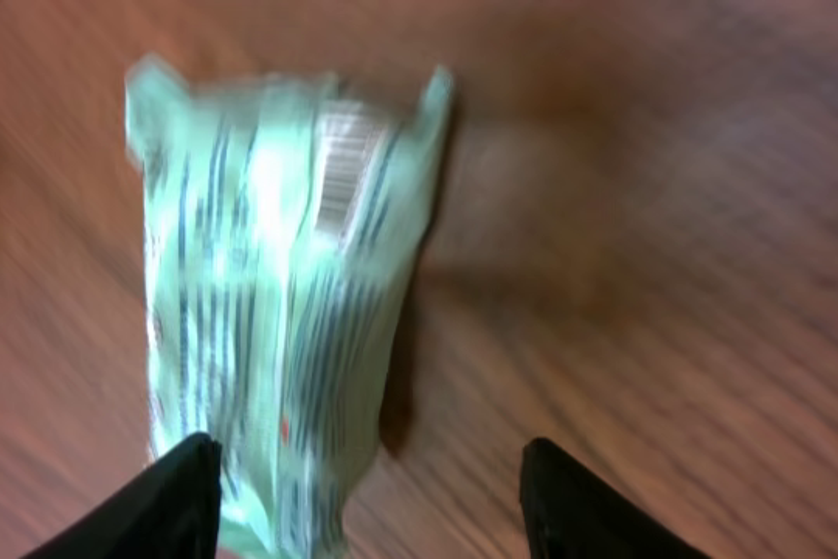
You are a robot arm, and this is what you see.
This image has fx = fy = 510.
Prompt: How much does the wrist need to advance for the fingertips to be even with the green pouch?
Response: ~0.038 m.

Prompt: Estimate how far the green pouch sits to the left or right of the gripper tips.
Response: Left by 0.021 m.

Prompt: Find the gripper-frame vertical offset from the pointing axis to the green pouch.
Response: Up by 0.045 m.

